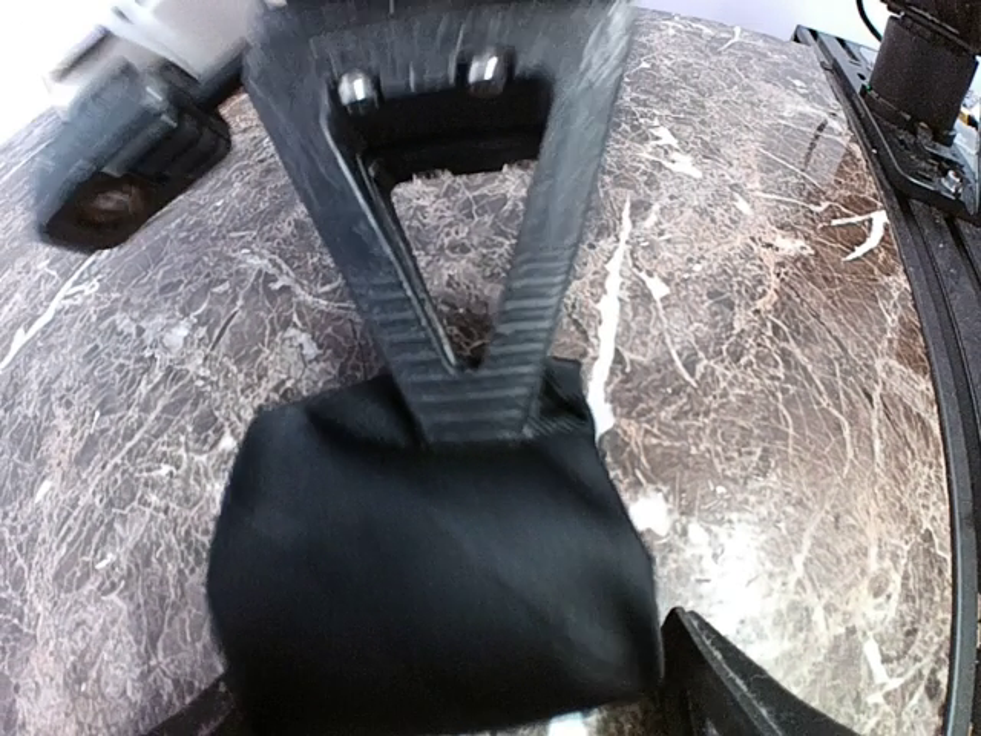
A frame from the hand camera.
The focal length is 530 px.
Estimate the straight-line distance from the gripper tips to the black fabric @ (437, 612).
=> 2.5 centimetres.
